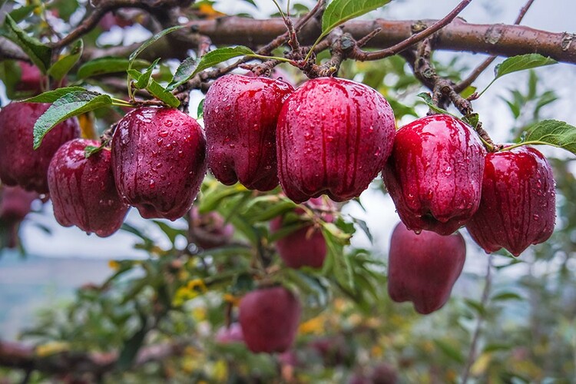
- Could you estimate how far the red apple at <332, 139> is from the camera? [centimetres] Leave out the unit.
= 51.4
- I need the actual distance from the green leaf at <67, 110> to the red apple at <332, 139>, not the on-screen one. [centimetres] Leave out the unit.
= 17.5
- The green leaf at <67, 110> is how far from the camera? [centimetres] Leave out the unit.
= 53.8
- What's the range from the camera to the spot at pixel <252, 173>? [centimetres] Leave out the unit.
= 55.5
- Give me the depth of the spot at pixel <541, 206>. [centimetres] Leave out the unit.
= 56.3
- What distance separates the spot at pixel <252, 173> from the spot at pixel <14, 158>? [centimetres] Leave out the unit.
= 24.0
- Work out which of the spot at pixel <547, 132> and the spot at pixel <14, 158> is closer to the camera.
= spot at pixel <547, 132>
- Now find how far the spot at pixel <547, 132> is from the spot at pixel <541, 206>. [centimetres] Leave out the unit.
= 5.1
